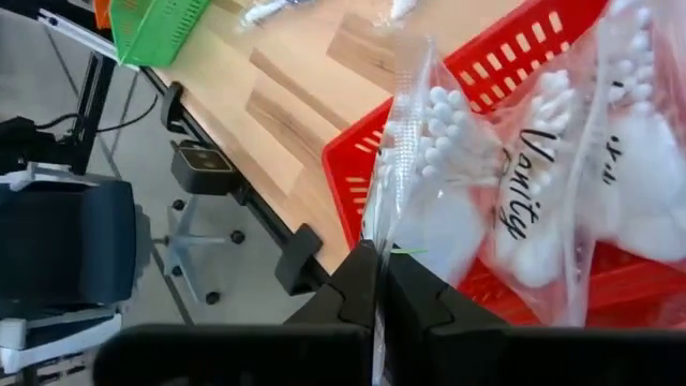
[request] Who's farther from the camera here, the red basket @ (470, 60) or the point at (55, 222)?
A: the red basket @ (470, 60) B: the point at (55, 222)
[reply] B: the point at (55, 222)
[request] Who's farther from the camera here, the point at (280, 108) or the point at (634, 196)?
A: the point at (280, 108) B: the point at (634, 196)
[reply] A: the point at (280, 108)
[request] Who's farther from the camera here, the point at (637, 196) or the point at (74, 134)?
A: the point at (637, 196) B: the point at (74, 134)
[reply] B: the point at (74, 134)
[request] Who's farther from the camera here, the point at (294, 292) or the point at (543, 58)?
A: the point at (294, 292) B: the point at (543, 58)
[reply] A: the point at (294, 292)
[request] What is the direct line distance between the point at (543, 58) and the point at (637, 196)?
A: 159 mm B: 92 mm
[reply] B: 92 mm
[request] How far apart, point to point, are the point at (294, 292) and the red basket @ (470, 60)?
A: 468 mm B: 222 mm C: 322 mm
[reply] B: 222 mm
